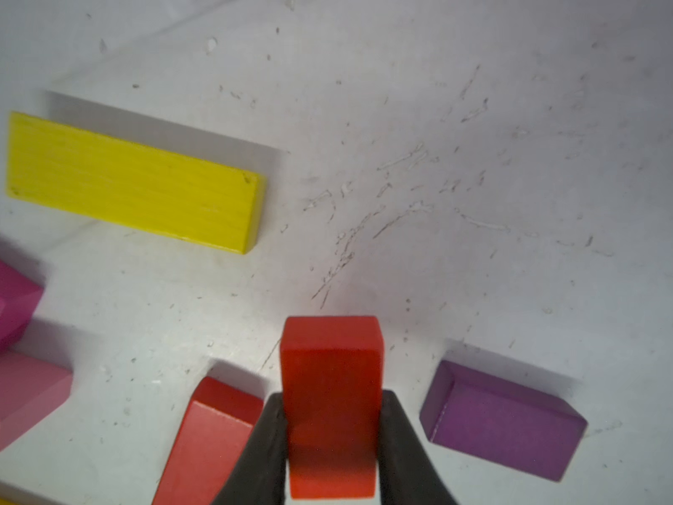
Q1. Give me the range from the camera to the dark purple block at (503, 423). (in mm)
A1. about 119 millimeters

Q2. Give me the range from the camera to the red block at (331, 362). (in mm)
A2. about 78 millimeters

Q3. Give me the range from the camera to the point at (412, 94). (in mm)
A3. about 110 millimeters

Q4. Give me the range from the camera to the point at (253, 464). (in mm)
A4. about 66 millimeters

